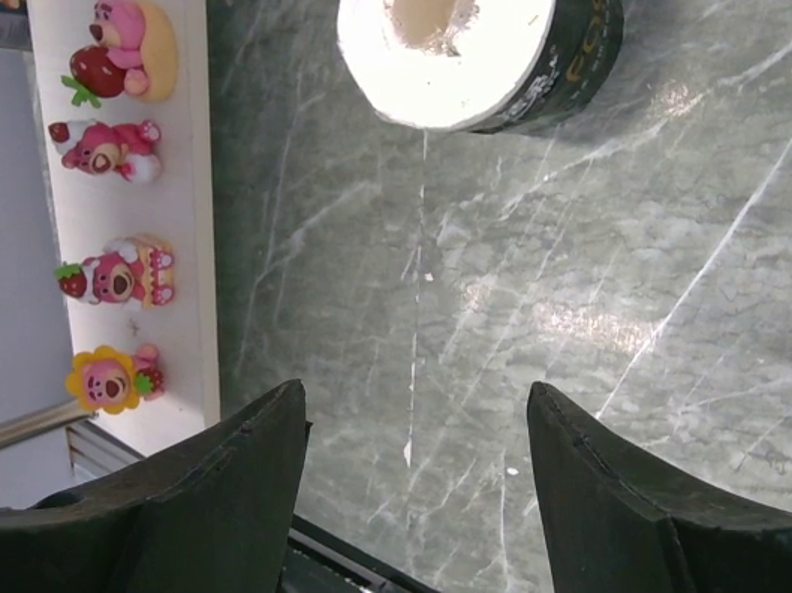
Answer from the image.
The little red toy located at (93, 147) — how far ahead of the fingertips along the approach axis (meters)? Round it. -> 0.25 m
